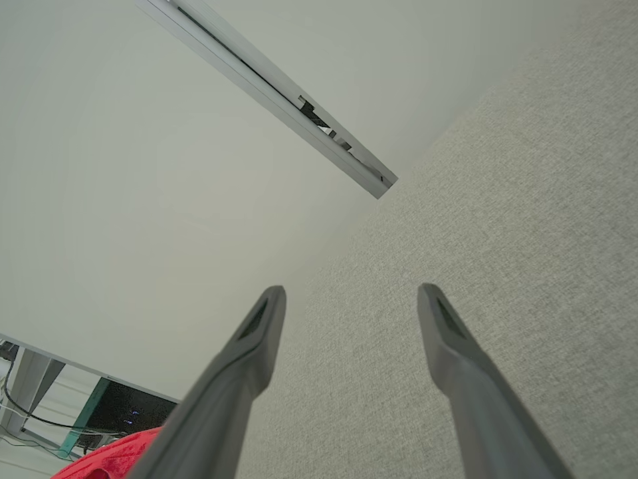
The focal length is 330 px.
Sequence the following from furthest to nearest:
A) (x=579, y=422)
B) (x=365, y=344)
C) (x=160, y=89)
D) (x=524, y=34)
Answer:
(x=160, y=89) → (x=524, y=34) → (x=365, y=344) → (x=579, y=422)

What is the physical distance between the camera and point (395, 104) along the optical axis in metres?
0.63

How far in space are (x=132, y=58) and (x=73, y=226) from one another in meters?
0.40

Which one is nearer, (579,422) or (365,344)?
(579,422)

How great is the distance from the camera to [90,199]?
0.75m

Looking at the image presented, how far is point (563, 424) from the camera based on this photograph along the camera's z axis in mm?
122

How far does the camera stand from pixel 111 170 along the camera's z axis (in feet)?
2.35

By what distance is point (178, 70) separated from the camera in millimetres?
618

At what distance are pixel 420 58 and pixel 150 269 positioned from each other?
752 mm

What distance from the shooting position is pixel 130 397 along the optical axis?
1719 millimetres

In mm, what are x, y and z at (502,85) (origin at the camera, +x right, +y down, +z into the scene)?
(190, -160, 334)

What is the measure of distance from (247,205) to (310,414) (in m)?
0.55

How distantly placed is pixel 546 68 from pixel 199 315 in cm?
89.5

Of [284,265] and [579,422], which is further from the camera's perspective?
[284,265]

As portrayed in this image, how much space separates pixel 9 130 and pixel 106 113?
0.671ft

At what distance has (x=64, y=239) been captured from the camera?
0.80 meters

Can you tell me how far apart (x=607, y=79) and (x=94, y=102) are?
76.5 cm

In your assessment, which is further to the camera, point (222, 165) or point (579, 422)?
point (222, 165)

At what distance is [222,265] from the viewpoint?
82.3 centimetres

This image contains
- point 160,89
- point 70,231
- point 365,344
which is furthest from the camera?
point 70,231

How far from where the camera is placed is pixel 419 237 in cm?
27.9

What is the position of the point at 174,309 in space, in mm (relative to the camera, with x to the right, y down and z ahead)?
(-385, 187, 898)

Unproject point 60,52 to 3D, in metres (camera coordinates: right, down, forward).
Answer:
(-0.445, -0.320, 0.608)
